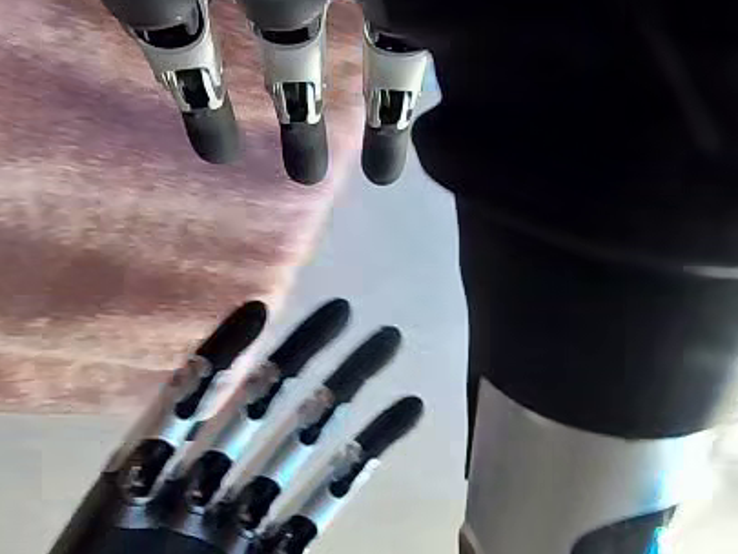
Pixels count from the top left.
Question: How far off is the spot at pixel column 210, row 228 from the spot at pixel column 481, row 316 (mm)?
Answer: 206 mm

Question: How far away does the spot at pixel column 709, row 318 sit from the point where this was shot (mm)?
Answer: 63 mm

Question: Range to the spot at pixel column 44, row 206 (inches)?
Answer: 9.4 in

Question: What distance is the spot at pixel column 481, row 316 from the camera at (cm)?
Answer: 8.2 cm

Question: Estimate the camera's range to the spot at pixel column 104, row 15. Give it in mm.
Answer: 189 mm

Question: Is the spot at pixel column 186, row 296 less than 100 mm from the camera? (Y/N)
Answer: N

